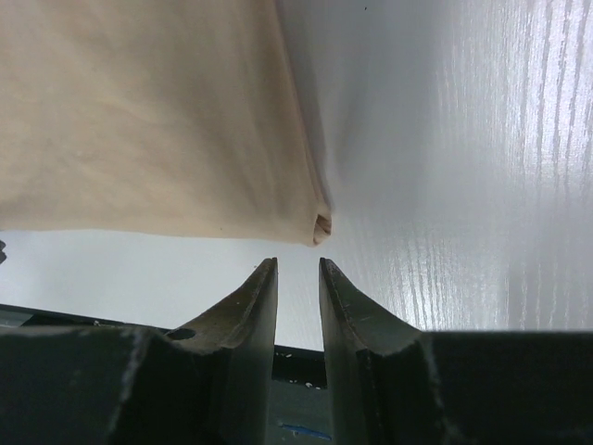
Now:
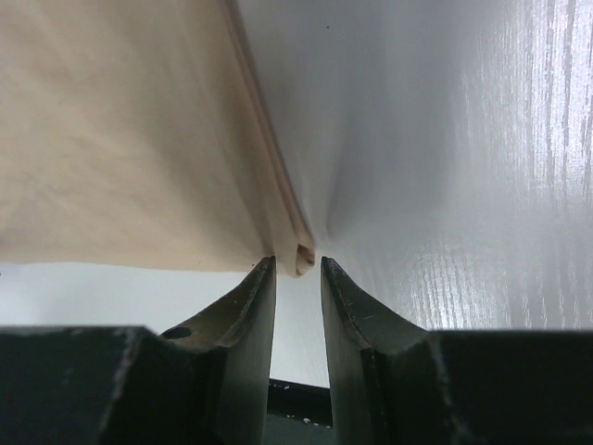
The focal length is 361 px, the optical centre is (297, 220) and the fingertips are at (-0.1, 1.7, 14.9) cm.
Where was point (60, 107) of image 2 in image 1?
[94, 73]
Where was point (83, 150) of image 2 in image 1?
[113, 117]
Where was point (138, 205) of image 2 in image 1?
[165, 172]
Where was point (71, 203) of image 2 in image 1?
[95, 170]
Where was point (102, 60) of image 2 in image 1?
[144, 28]
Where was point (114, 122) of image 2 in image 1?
[149, 90]
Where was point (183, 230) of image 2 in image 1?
[209, 198]
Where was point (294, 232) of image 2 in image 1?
[316, 202]
